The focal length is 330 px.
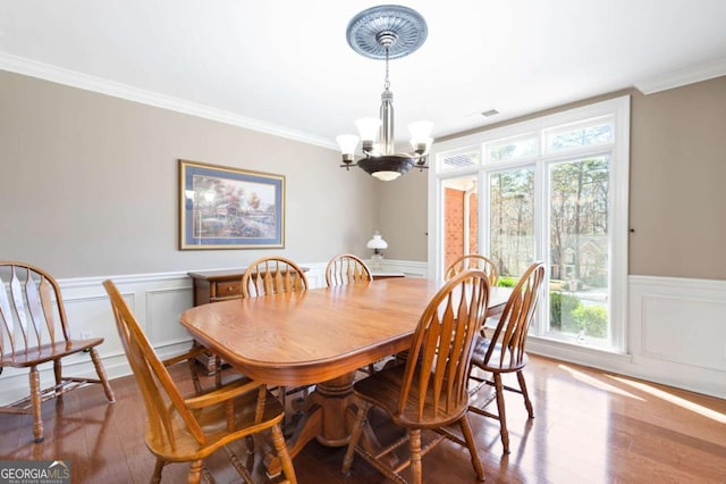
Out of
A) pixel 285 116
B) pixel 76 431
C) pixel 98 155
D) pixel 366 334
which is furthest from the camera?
pixel 285 116

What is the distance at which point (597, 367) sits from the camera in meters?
2.97

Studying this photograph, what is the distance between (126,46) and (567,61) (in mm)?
3065

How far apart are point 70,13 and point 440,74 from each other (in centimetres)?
238

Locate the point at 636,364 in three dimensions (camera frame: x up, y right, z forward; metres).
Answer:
(-1.03, 2.32, 2.80)

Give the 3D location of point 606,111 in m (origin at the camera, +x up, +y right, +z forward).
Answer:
(1.16, 2.17, 2.95)

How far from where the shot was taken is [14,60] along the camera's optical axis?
235cm

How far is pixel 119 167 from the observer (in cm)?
280

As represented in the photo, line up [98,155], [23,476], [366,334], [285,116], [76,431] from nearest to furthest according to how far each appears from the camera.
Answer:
[366,334] → [23,476] → [76,431] → [98,155] → [285,116]

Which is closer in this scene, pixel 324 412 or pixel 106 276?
pixel 324 412

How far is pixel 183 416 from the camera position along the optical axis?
40.3 inches

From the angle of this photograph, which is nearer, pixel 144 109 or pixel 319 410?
pixel 319 410

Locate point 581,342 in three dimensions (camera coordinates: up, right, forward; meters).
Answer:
(-0.95, 2.06, 3.12)

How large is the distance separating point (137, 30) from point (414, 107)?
2.24m

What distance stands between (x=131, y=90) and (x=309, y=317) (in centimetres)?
265

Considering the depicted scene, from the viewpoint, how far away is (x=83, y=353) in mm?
2670

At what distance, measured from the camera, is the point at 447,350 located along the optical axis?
1297 mm

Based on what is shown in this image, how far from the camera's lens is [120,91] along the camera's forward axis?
277 centimetres

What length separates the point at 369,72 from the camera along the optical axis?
2.54 meters

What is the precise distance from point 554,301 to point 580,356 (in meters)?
0.53

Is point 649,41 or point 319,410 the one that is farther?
point 649,41

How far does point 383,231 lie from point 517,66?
9.09ft

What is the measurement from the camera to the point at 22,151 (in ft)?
7.91
